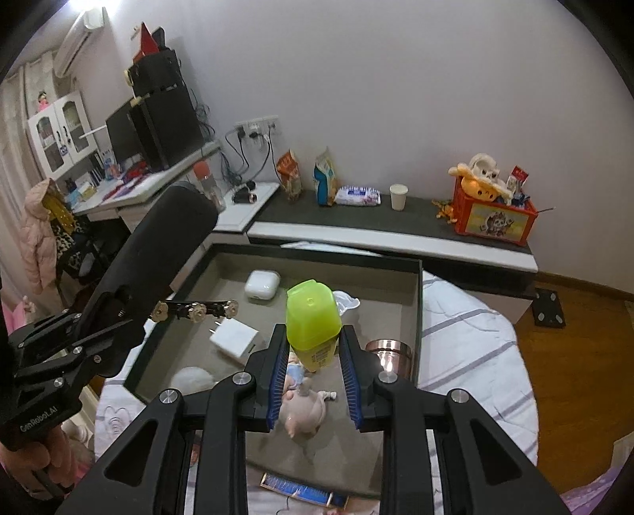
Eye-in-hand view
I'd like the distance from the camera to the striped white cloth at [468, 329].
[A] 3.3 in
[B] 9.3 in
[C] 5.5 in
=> [B]
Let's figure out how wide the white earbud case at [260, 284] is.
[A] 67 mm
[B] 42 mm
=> [B]
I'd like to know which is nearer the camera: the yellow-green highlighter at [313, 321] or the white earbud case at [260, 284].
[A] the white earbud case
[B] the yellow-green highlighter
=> [B]
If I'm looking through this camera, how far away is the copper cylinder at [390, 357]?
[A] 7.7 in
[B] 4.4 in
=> [A]
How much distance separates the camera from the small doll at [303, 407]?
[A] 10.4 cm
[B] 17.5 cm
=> [B]
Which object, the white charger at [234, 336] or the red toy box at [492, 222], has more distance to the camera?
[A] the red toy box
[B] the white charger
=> [A]
